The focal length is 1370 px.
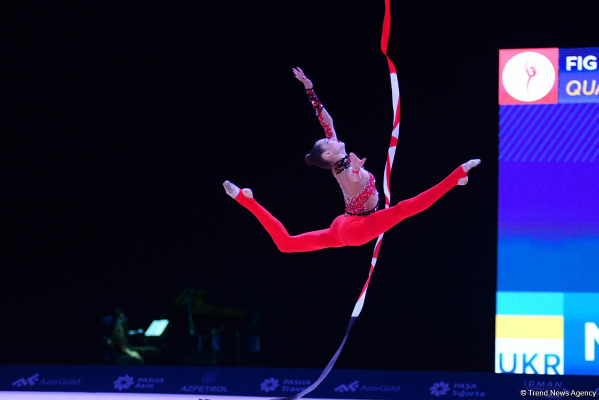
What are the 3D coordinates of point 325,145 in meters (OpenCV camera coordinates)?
(0.15, -0.32, 8.10)

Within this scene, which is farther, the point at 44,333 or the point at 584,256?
the point at 44,333

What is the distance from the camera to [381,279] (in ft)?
42.0

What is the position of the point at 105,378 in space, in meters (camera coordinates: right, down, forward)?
(-1.90, 1.75, 13.39)

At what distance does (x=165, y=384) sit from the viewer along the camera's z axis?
13.2 m

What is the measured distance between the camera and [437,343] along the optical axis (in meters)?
12.5

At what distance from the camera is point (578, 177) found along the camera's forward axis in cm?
1195

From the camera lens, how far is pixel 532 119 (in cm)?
1210

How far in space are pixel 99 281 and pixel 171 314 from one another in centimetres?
105

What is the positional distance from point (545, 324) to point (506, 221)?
0.98 metres

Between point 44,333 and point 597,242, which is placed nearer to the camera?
point 597,242

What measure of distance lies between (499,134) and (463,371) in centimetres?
215

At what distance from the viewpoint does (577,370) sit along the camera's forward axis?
11.8 meters

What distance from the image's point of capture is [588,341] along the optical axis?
1173cm

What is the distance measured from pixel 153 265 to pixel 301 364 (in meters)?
1.88

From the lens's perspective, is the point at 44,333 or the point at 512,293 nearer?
the point at 512,293

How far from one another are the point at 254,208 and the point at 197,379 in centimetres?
522

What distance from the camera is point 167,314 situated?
1346 cm

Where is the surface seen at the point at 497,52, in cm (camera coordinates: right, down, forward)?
(181, -135, 1246)

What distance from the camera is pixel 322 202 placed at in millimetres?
13219

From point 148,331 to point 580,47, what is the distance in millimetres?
4980
